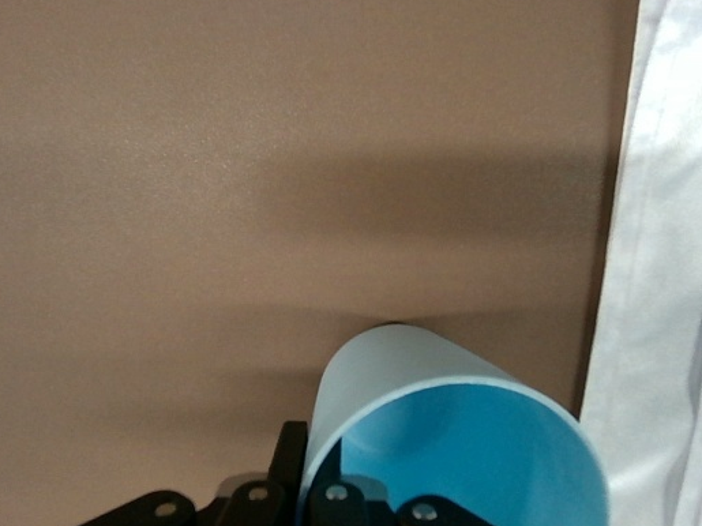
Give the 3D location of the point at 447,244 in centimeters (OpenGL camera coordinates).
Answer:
(3.5, 0.7, -19.5)

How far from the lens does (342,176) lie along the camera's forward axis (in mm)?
192

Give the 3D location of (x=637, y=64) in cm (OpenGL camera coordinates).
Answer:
(9.9, 6.8, -18.3)

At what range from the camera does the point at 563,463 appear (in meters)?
0.146

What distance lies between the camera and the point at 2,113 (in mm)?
190

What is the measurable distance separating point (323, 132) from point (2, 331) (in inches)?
5.76

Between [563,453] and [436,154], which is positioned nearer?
[563,453]

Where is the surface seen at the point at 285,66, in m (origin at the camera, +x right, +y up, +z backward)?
(-0.023, 0.069, -0.186)

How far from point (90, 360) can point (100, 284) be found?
0.031 m

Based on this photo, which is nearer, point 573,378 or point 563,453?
point 563,453

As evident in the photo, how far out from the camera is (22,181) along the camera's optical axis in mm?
193

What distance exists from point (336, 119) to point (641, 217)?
0.377 ft

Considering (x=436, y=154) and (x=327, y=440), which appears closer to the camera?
(x=327, y=440)

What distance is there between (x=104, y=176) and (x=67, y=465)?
0.118 m

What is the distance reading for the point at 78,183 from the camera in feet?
0.633

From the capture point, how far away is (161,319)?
0.200 metres

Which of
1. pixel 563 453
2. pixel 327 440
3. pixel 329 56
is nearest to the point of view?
pixel 327 440

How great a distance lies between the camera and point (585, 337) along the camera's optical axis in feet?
0.654

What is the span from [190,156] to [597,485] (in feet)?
0.538

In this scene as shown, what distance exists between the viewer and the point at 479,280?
0.197 metres

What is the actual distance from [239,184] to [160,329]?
63 millimetres

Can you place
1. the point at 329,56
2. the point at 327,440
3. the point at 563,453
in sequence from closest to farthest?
the point at 327,440 < the point at 563,453 < the point at 329,56

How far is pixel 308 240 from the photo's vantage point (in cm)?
19.5
